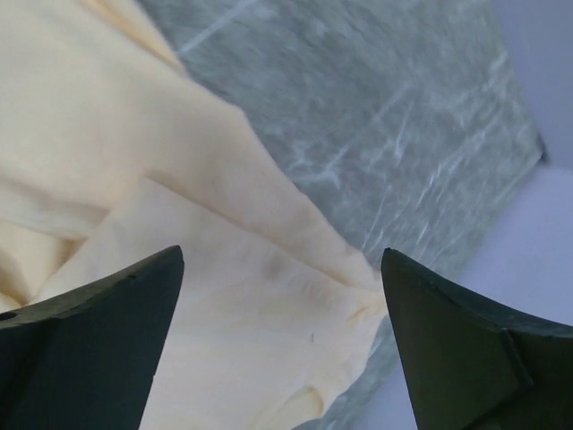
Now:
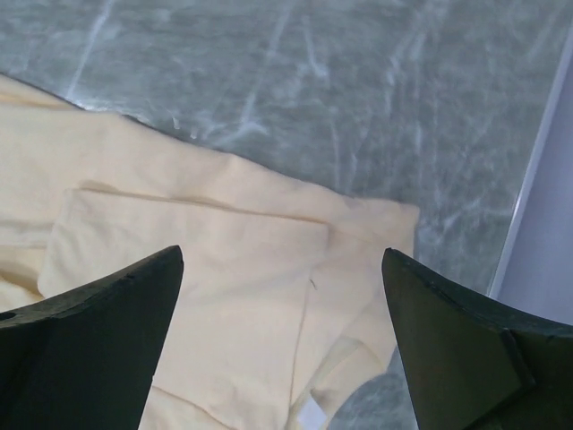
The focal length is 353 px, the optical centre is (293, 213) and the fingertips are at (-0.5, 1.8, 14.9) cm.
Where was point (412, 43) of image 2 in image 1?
[454, 159]
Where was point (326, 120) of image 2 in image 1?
[381, 194]
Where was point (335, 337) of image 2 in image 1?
[301, 383]
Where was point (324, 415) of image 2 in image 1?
out of view
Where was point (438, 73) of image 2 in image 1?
[454, 189]
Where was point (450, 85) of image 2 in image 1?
[456, 200]
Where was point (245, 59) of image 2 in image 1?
[357, 112]
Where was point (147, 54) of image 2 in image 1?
[285, 57]
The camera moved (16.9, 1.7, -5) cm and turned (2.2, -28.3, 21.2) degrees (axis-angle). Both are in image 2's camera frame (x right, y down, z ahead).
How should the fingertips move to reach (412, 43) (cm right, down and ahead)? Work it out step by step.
Match in image 1: (454, 159)
Lens distortion: small
Corrected for the turn = (454, 159) rotated by (-2.2, 28.3, -21.2) degrees = (696, 31)
Shift in x = 696 − 412 = 284 px
Pixels from centre = 696 − 293 = 403 px
Depth = (focal length × move right − pixels from centre × move ahead) / shift = (353 × 16.9 − 403 × (-5)) / 284 = (5965.7 − (-2015)) / 284 = 7980.7 / 284 = 28.1 cm
Right of the camera = (x − centre x) × depth / focal length = (412 − 293) × 28.1 / 353 = 9.5 cm
Down from the camera = (y − centre y) × depth / focal length = (43 − 213) × 28.1 / 353 = -13.5 cm
Offset = (right, down, depth) − fingertips = (9.5, -13.5, 28.1) − (-0.5, 1.8, 14.9) = (10.0, -15.3, 13.2) cm
Between the fingers? no
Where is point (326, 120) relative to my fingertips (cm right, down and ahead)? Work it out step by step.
Match in image 1: (381, 194)
Lens distortion: small
Corrected for the turn = (381, 194) rotated by (-2.2, 28.3, -21.2) degrees = (592, 126)
Shift in x = 592 − 326 = 266 px
Pixels from centre = 592 − 293 = 299 px
Depth = (focal length × move right − pixels from centre × move ahead) / shift = (353 × 16.9 − 299 × (-5)) / 266 = (5965.7 − (-1495)) / 266 = 7460.7 / 266 = 28.0 cm
Right of the camera = (x − centre x) × depth / focal length = (326 − 293) × 28.0 / 353 = 2.6 cm
Down from the camera = (y − centre y) × depth / focal length = (120 − 213) × 28.0 / 353 = -7.4 cm
Offset = (right, down, depth) − fingertips = (2.6, -7.4, 28.0) − (-0.5, 1.8, 14.9) = (3.1, -9.2, 13.1) cm
Between the fingers? no
